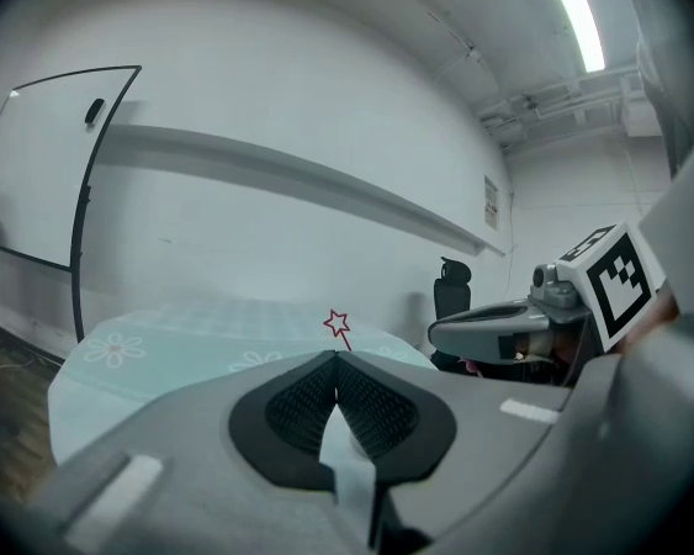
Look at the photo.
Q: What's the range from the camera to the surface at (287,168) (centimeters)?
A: 87.4 centimeters.
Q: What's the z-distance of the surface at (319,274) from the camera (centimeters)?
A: 105.2 centimeters.
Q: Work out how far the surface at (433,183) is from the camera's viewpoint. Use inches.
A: 47.8 inches.
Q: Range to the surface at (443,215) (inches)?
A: 51.1 inches.
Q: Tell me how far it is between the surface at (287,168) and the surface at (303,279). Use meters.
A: 0.621 meters.
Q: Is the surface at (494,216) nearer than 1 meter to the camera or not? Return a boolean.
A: False
